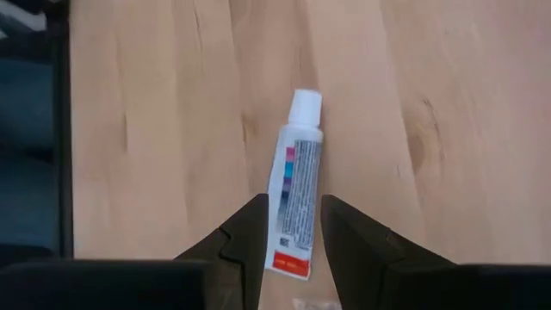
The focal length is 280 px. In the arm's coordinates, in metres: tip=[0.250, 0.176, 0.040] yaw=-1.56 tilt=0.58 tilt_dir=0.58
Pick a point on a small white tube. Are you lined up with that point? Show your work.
Small white tube: at (294, 184)
Where the gripper would land: (322, 201)
Offset right in the image ≈ -0.012 m
Offset up in the image ≈ 0.009 m
Image right, in the arm's axes = (cos(yaw), sin(yaw)) = (cos(-1.56), sin(-1.56)) = (0.011, -1.000)
Image up, in the arm's axes = (-sin(yaw), cos(yaw)) = (1.000, 0.011)
Move = offset right × image right + offset up × image up = -0.012 × (0.011, -1.000) + 0.009 × (1.000, 0.011) = (0.009, 0.012) m
Goal = tip + move = (0.250, 0.176) + (0.009, 0.012) = (0.259, 0.188) m
Length of the move = √(0.009² + 0.012²) = 0.015 m
Lined up (within 0.02 m)? 0.015 < 0.02, so yes
